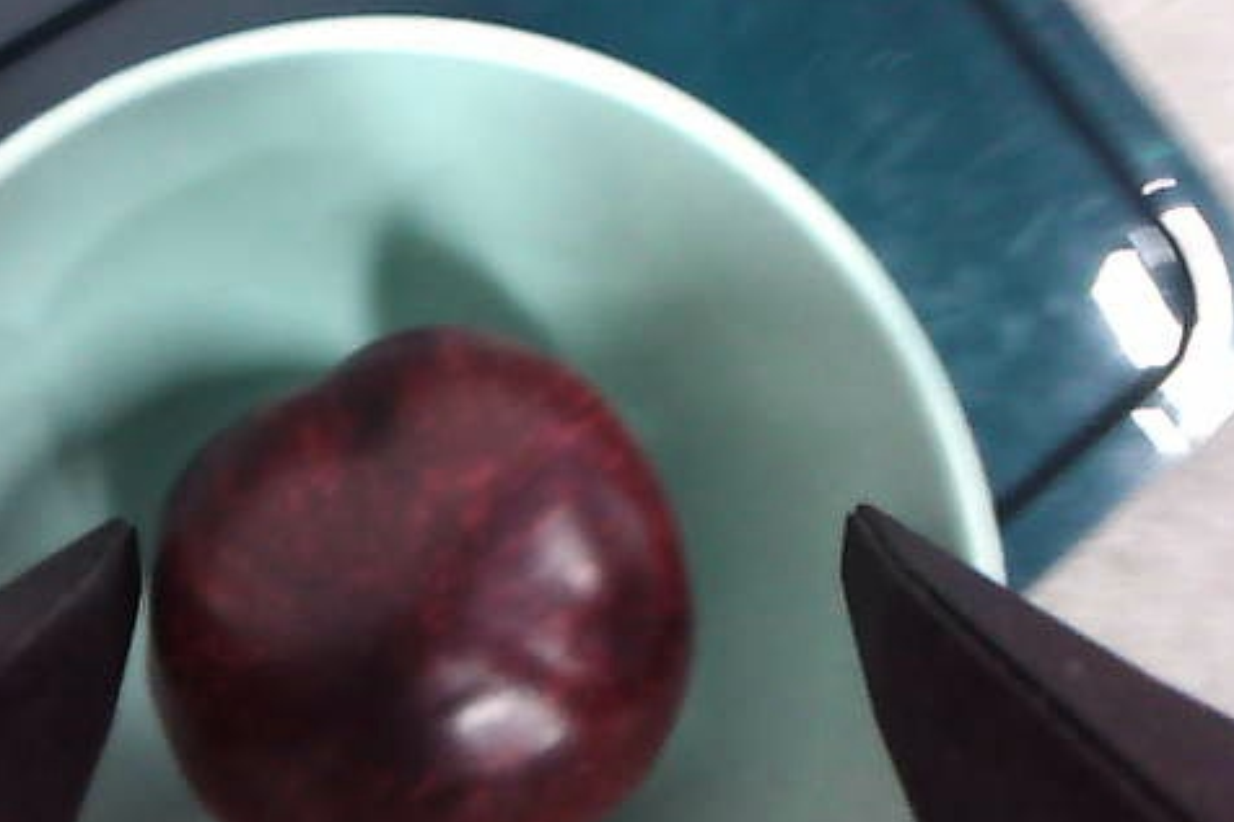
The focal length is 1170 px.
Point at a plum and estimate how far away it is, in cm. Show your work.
Location: (421, 600)
Endpoints: (179, 762), (656, 483)
Size in the image = sqrt((656 - 179)^2 + (762 - 483)^2) = 553 px
True size: about 5.5 cm
Distance from the camera = focal length * true size / size in the image = 1170 * 5.5 / 553 = 11.6 cm
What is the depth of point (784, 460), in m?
0.146
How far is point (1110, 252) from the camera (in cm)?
19.6
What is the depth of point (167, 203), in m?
0.140
